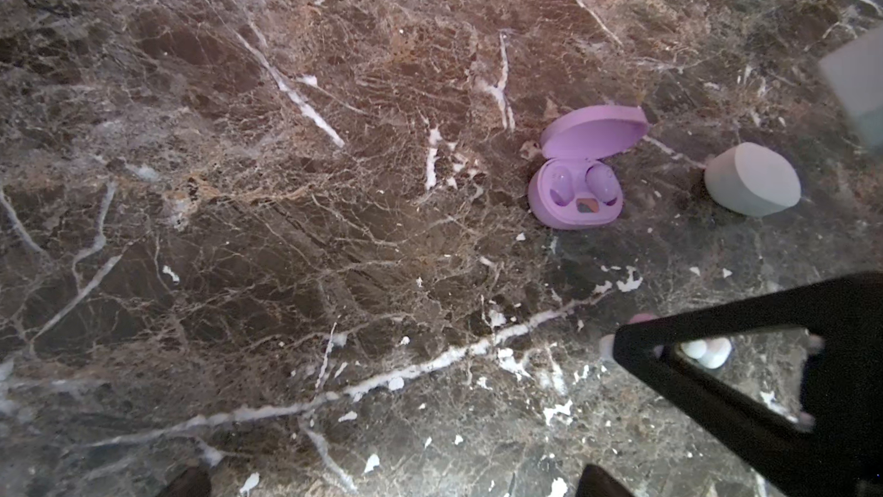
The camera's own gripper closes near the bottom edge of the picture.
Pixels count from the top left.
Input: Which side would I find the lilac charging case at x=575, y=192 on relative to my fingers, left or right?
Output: right
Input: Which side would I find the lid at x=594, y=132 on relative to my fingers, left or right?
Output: right
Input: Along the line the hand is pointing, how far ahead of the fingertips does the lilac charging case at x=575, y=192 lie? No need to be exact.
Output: Still 16 centimetres.
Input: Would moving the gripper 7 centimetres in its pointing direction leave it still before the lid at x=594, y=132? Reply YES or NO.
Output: YES
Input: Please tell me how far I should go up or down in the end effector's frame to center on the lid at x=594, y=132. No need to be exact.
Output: Move the gripper 6 centimetres up.
